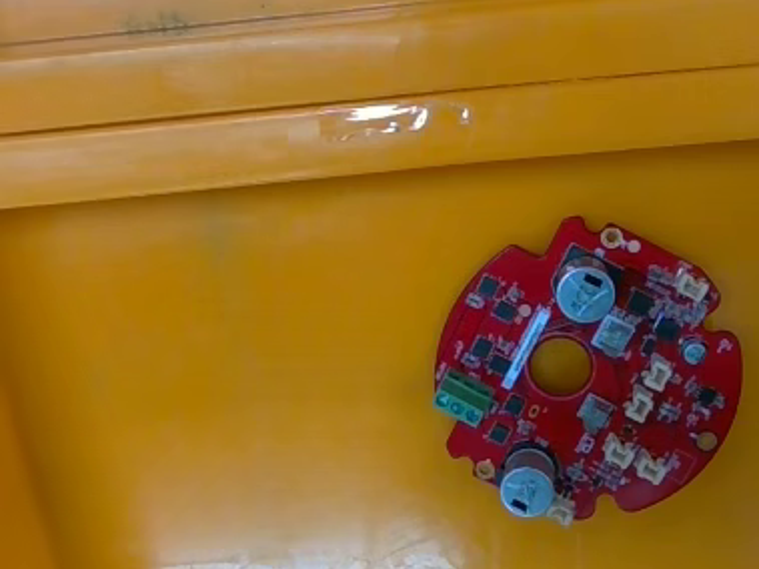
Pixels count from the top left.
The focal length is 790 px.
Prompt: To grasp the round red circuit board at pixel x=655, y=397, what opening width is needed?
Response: That'd be about 9.0 cm.

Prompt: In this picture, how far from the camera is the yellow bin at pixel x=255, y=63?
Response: Depth: 15.9 cm.

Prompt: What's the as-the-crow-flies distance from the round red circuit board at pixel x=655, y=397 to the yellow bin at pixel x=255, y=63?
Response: Looks like 14.9 cm.

